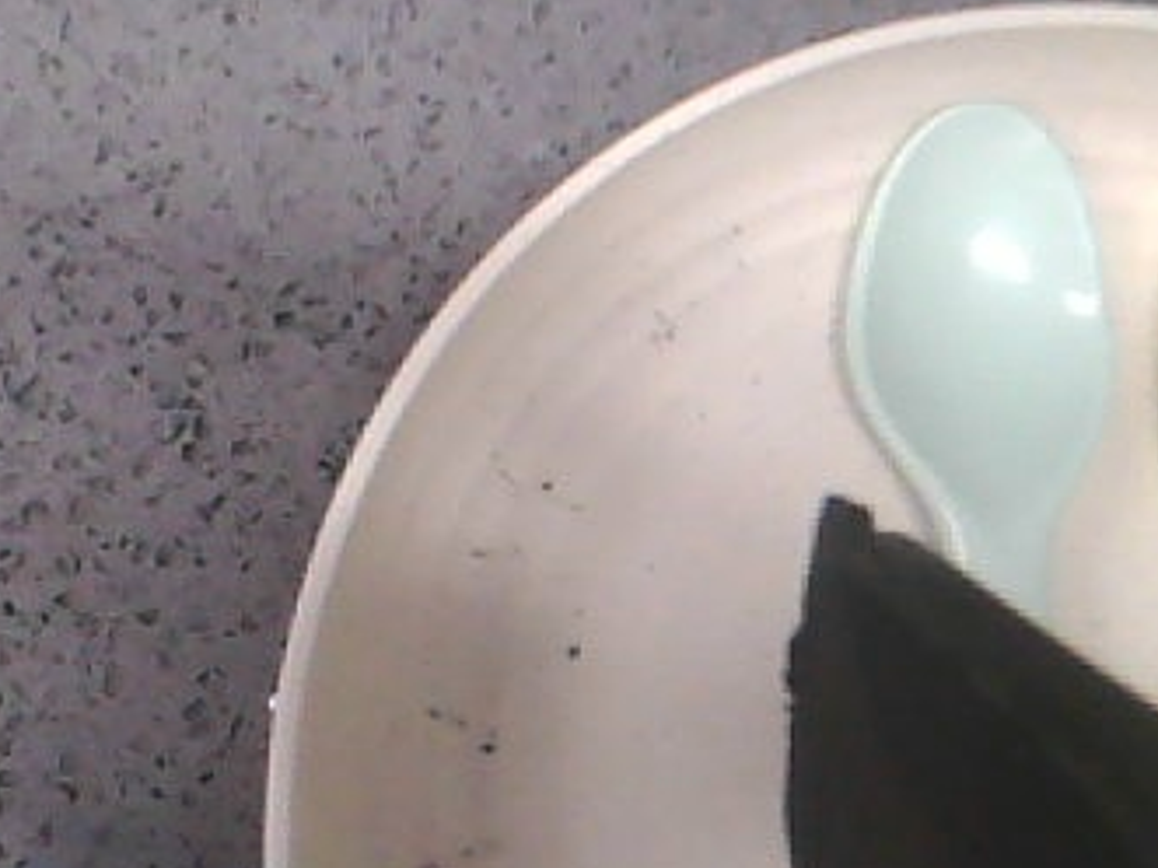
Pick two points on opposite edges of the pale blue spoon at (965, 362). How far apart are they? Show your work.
True size ≈ 3.4 cm
Edges: (844, 362), (1110, 362)
Size in the image = 1110 - 844 = 266 px
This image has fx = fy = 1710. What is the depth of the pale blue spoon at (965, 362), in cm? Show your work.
Distance from the camera = focal length × true size / size in the image = 1710 × 3.4 / 266 = 21.9 cm
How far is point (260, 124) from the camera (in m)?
0.24
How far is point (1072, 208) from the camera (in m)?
0.23
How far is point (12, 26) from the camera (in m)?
0.25
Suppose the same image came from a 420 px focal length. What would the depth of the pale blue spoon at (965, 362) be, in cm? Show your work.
Distance from the camera = focal length × true size / size in the image = 420 × 3.4 / 266 = 5.4 cm
